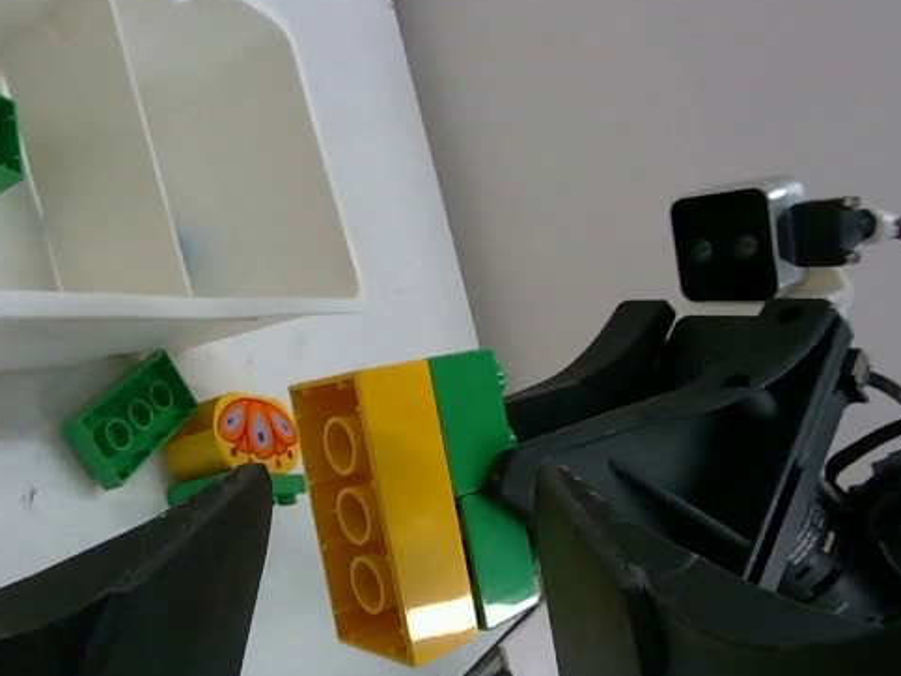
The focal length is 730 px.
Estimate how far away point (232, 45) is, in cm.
32.7
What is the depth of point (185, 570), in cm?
9.8
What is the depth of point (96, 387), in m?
0.300
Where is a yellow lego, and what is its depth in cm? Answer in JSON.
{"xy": [381, 492], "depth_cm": 15.3}
